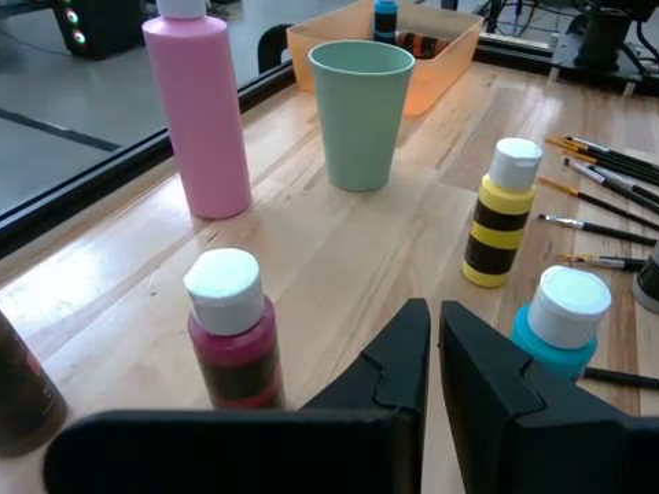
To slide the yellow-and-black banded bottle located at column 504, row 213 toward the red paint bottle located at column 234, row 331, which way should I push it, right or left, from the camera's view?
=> Left
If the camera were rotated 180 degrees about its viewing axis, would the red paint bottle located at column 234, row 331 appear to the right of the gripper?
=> Yes
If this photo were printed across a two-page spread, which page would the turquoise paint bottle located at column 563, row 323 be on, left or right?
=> Right
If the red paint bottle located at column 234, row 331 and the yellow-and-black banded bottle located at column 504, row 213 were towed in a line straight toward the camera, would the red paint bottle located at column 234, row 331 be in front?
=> Yes
